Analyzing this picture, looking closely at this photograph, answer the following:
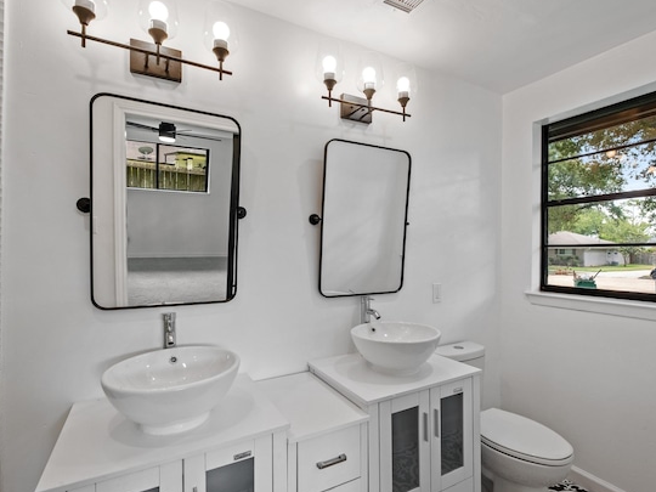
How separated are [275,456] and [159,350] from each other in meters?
0.60

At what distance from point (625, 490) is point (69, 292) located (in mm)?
2750

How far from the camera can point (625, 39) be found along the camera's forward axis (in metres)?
1.70

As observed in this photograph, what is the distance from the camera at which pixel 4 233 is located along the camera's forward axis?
3.98ft

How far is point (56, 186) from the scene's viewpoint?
1.28 metres

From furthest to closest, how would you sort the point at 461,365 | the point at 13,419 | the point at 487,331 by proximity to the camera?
1. the point at 487,331
2. the point at 461,365
3. the point at 13,419

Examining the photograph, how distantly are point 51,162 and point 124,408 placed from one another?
2.93 feet

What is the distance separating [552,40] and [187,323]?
2256 mm

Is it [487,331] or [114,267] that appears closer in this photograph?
[114,267]

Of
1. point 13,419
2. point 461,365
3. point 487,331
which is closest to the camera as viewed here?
point 13,419

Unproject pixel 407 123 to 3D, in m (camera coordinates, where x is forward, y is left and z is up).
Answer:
(1.99, -0.47, 0.72)

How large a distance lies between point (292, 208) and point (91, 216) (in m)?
0.78

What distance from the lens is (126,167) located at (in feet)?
4.35

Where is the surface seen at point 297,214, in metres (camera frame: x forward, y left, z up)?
(1.68, 0.14, 0.15)

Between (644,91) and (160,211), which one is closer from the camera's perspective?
(160,211)

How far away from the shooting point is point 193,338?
4.79 ft

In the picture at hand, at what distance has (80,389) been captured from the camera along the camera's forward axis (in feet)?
4.27

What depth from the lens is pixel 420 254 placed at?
6.74 ft

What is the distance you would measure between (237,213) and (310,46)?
921mm

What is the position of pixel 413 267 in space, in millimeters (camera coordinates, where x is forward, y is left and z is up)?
(2024, -512, -128)

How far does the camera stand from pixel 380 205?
6.15ft

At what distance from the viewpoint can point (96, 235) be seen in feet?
4.26

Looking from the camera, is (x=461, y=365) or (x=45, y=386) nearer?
(x=45, y=386)
